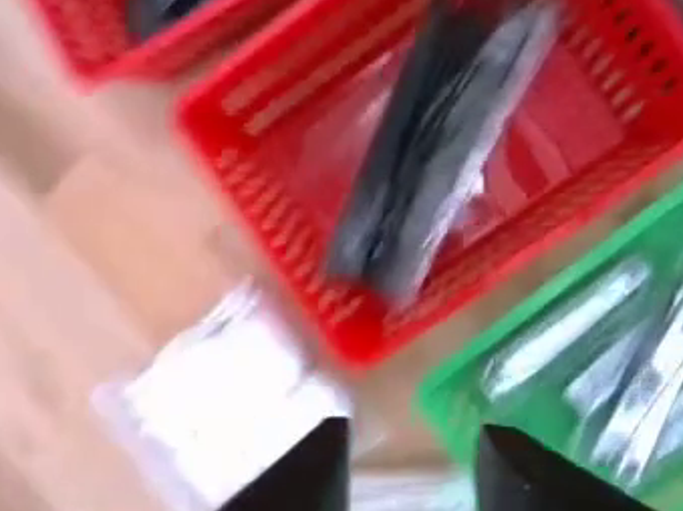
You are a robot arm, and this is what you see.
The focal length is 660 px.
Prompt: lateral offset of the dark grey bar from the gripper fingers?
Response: Right 20 mm

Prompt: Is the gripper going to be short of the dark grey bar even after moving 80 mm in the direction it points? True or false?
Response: True

